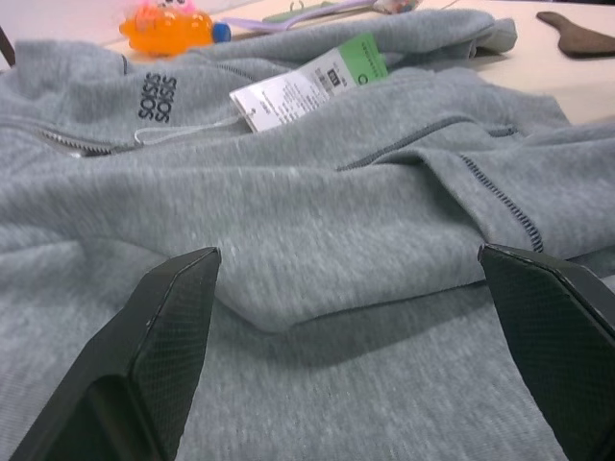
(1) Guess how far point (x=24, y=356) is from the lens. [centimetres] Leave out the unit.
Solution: 12.3
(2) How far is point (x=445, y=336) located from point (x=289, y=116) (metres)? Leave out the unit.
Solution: 0.165
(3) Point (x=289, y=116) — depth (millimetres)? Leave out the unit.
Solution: 243
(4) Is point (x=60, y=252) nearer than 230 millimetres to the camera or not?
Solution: Yes.
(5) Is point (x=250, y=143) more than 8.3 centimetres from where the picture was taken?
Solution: Yes.
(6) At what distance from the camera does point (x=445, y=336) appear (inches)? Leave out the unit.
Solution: 5.5
